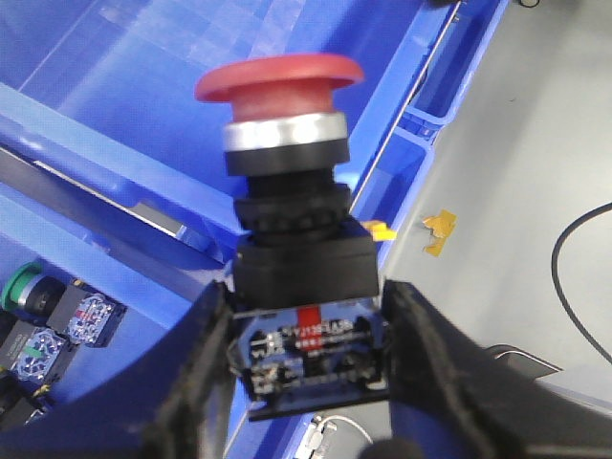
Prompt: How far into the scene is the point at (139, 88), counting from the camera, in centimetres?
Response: about 43.6 centimetres

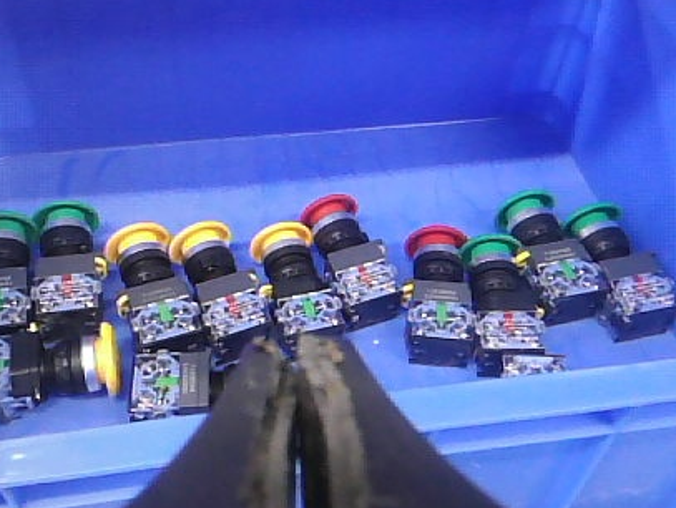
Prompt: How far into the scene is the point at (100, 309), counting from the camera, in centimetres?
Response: about 43.4 centimetres

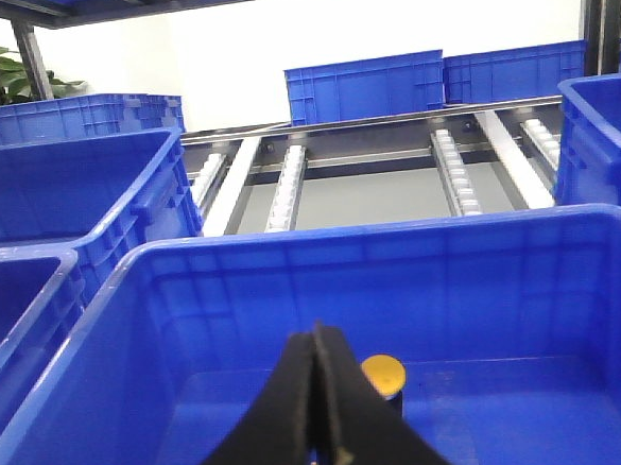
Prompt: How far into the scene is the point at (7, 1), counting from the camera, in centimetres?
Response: about 162.2 centimetres

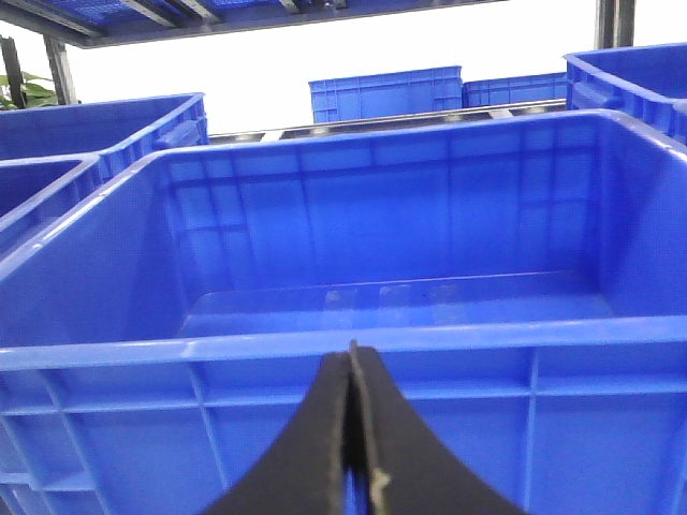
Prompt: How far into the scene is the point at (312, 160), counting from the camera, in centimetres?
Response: about 48.7 centimetres

